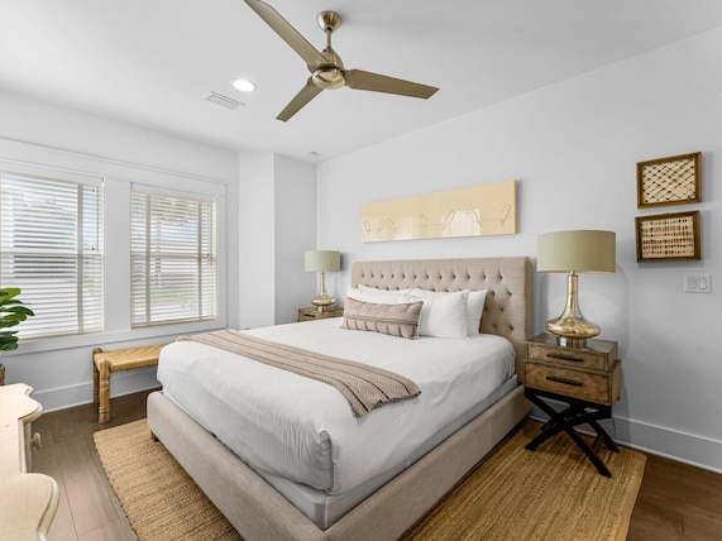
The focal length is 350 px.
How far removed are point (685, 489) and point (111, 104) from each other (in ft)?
16.7

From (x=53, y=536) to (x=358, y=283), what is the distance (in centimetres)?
303

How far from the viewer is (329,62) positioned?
1.81m

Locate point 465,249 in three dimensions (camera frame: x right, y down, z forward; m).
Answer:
(1.01, -0.20, 3.34)

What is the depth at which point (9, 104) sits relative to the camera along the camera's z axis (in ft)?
10.00

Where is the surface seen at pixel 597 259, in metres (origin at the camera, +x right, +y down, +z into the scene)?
(1.50, -0.07, 2.18)

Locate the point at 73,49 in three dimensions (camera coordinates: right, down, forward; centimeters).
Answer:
(-192, -148, 242)

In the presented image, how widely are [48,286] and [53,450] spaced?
150cm

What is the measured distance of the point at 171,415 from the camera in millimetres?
2179

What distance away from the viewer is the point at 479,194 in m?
3.17

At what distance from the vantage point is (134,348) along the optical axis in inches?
142

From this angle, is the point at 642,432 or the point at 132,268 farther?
the point at 132,268

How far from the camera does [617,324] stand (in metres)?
2.48

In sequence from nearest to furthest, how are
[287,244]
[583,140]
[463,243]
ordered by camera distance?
1. [583,140]
2. [463,243]
3. [287,244]

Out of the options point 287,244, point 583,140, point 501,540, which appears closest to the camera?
point 501,540

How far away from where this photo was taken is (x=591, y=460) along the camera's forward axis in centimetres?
215

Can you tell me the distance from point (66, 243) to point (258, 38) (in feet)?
8.65

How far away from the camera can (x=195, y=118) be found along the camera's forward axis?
3.47 metres

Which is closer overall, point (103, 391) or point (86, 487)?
point (86, 487)

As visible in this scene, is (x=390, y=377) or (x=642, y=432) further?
(x=642, y=432)

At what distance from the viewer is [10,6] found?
203 centimetres

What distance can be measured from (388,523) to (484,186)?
8.74 ft

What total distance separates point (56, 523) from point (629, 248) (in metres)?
3.76
